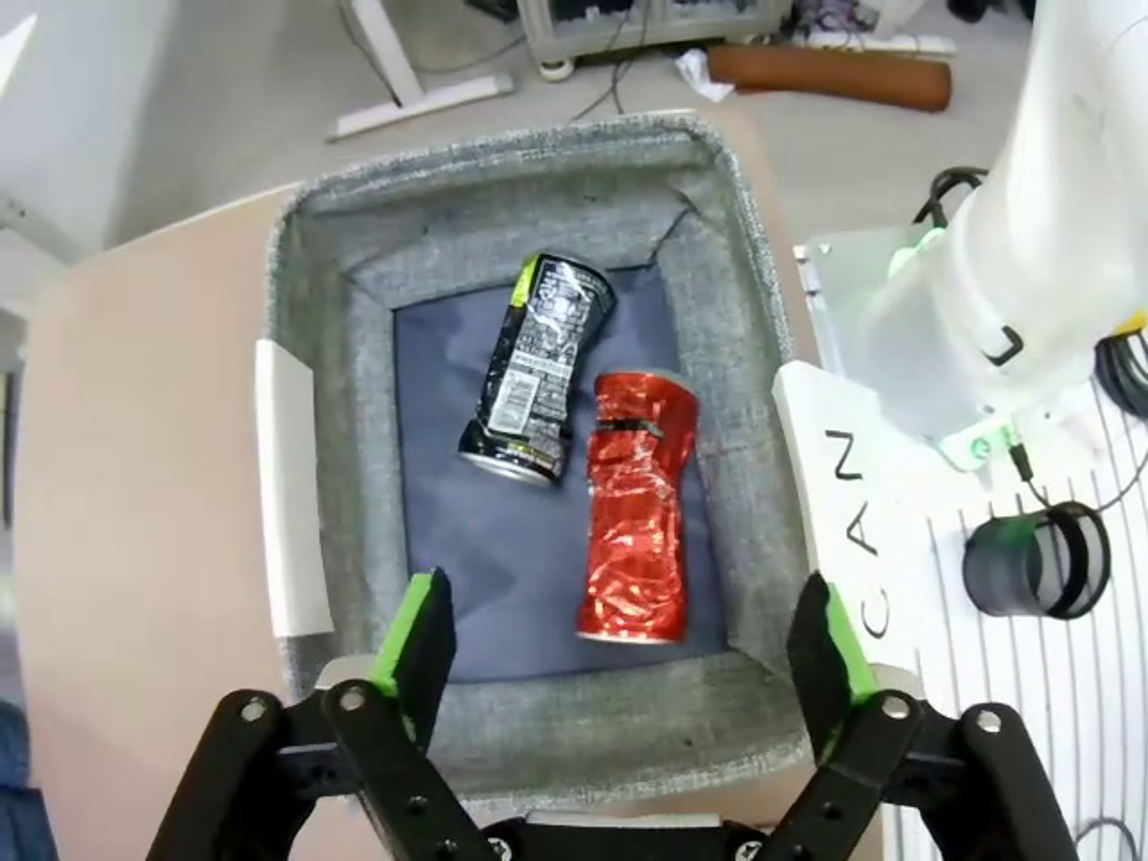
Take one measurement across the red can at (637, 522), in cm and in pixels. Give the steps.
True size ≈ 12.5 cm
Endpoints: (631, 641), (646, 372)
Size in pixels = √((646 - 631)² + (641 - 372)²) = 269 px
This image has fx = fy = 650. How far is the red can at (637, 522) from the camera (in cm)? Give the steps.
Distance = focal length · true size / size in pixels = 650 · 12.5 / 269 = 30.2 cm
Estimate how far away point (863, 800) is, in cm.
7.5
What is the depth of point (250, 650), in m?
0.324
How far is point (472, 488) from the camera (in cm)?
34.0
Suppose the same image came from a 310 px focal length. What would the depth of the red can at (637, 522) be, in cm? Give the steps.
Distance = focal length · true size / size in pixels = 310 · 12.5 / 269 = 14.4 cm
